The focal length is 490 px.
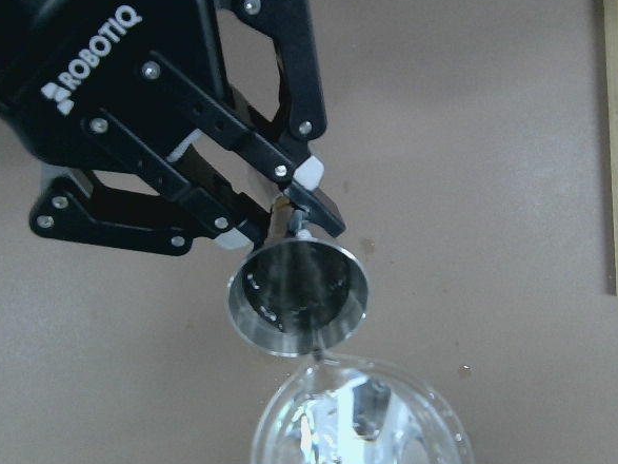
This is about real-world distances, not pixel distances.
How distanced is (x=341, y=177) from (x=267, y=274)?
0.21m

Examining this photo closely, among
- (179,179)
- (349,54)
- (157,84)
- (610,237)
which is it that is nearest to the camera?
(157,84)

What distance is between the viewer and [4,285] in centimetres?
37.8

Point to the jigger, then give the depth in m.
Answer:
[300, 296], 0.173 m

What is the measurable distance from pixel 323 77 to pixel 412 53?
65 mm

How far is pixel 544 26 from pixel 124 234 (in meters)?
0.32

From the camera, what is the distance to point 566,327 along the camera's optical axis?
0.41 m

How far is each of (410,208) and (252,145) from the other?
23.1 centimetres

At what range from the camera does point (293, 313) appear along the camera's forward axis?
0.17m

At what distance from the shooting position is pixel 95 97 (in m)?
0.15

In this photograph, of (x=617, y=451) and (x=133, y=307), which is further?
(x=617, y=451)

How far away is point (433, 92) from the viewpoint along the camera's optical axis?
35.4 cm

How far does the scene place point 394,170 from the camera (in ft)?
1.21

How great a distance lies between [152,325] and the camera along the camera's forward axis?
39.5 cm

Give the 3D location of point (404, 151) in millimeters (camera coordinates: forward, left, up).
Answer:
(365, -72, 60)

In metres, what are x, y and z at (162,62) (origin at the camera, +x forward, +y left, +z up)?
(0.148, 0.044, 0.051)

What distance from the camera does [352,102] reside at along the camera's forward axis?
0.35 m

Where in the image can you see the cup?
[360,432]

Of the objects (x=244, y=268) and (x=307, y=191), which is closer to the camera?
(x=244, y=268)
